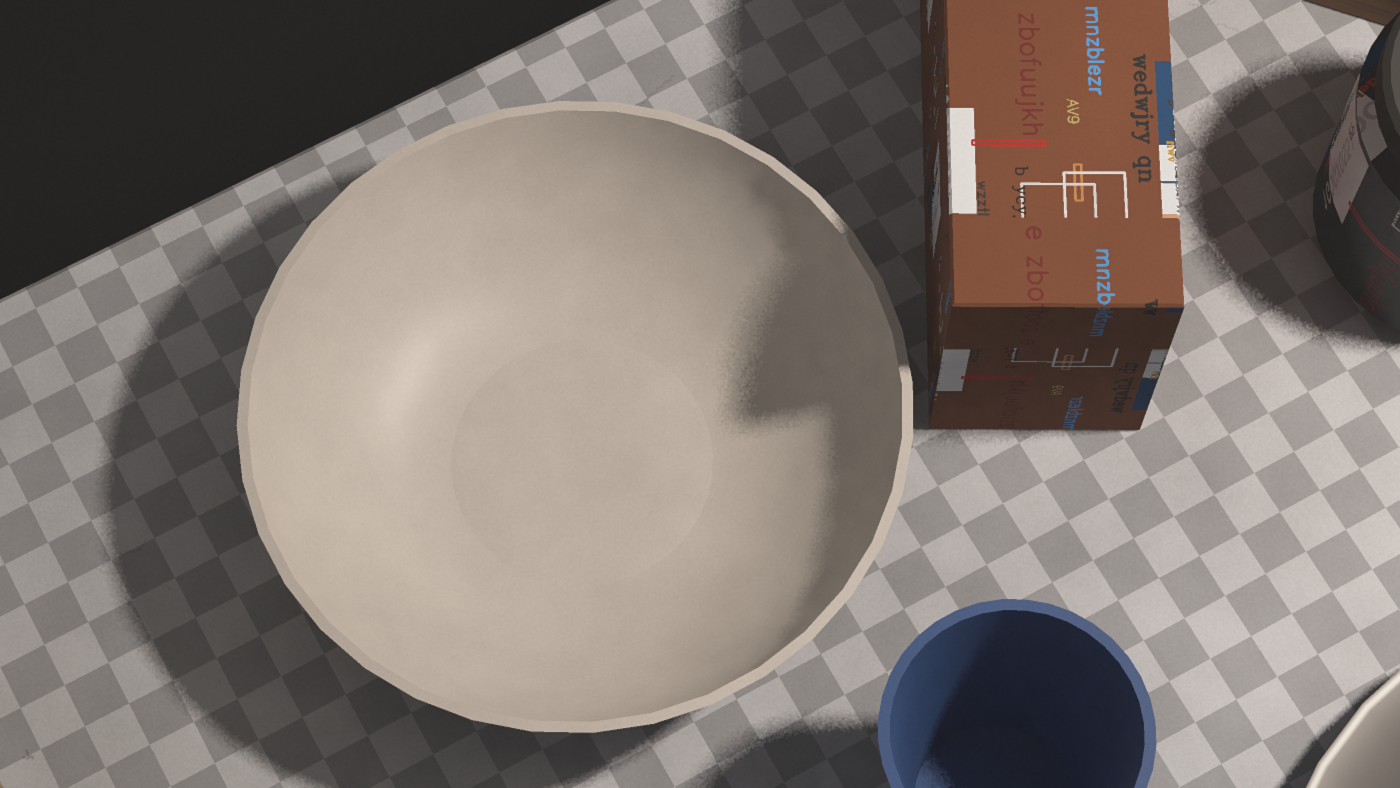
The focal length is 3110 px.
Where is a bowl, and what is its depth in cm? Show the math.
Location: (575, 416)
Opposite edges: (237, 417), (912, 417)
Size in the image = 912 - 237 = 675 px
True size ≈ 18.7 cm
Depth = focal length · true size / size in the image = 3110 · 18.7 / 675 = 86.2 cm
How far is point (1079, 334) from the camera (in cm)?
84.1
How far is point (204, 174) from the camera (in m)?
1.941
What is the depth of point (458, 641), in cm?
87.2
